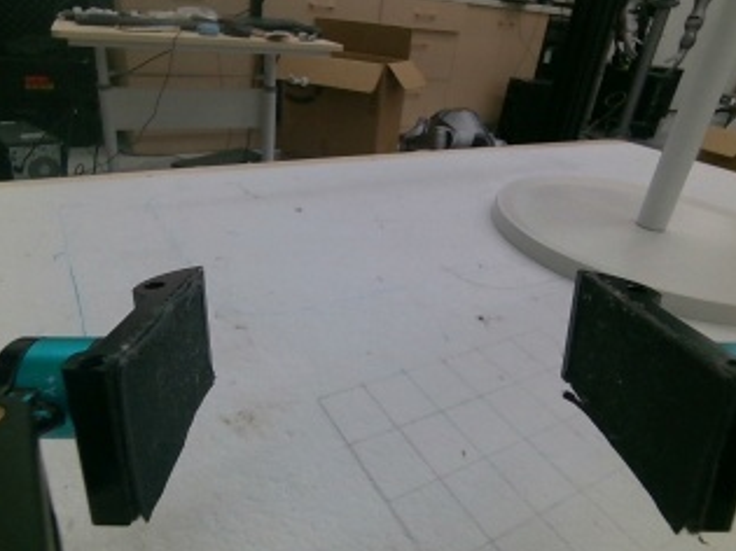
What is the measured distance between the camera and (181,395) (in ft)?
0.282

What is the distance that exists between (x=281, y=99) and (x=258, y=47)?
1.023 m

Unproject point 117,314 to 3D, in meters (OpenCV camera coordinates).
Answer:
(-0.112, 0.017, 0.220)

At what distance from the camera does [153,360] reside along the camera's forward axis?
0.244ft

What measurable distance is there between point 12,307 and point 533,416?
225 mm

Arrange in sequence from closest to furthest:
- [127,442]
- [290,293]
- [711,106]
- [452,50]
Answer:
[127,442]
[290,293]
[711,106]
[452,50]

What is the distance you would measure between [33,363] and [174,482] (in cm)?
9.4

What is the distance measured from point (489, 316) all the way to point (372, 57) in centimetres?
244.4

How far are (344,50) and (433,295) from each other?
2.468m

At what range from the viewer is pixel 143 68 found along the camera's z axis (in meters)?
1.977

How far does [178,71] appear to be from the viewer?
2.044m

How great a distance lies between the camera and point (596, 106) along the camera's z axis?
11.567 ft

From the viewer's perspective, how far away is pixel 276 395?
7.40 inches

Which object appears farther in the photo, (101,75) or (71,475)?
(101,75)

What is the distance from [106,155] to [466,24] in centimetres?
216.9

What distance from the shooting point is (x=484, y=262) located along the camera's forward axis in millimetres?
307

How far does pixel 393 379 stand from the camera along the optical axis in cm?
20.4

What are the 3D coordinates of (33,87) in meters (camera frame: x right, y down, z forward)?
(-1.467, -0.827, 2.131)

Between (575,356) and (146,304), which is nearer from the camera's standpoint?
(146,304)

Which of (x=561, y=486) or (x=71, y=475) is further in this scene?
(x=561, y=486)

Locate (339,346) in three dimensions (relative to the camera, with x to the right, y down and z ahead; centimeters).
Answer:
(-1.2, 3.1, 21.9)

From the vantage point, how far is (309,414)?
18.1 cm

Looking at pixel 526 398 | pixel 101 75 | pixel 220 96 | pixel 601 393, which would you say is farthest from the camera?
pixel 220 96
